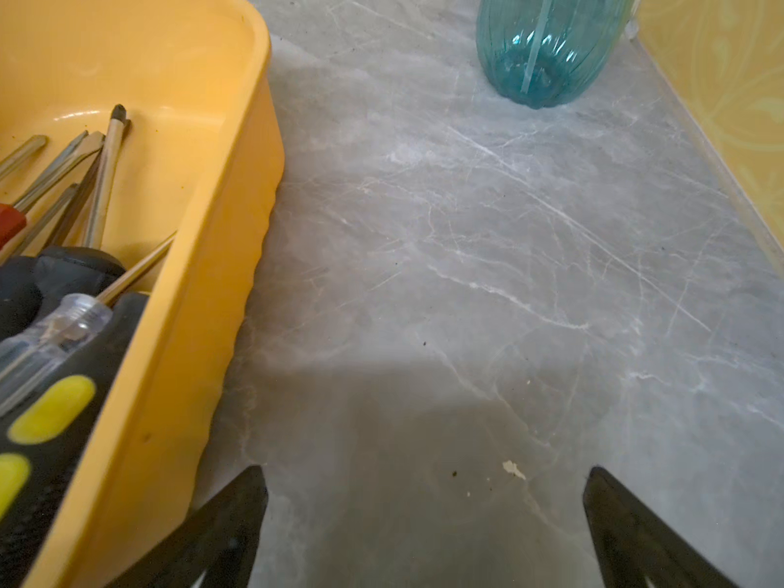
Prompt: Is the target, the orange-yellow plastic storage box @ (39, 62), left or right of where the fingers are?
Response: left

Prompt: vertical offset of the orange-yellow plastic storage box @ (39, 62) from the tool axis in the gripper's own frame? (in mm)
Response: up 112

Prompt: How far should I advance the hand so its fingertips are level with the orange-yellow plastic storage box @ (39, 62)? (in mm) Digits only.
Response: 141

